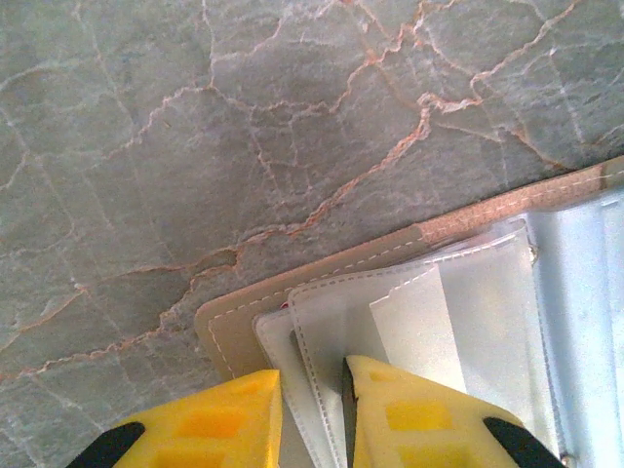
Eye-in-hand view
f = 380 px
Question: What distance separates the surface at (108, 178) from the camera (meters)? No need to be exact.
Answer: 0.08 m

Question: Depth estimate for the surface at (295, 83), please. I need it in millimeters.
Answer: 80 mm

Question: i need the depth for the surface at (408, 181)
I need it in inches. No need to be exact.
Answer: 3 in

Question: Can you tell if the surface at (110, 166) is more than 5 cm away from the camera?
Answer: yep

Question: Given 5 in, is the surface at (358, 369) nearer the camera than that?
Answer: yep

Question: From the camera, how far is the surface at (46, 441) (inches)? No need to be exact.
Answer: 4 in

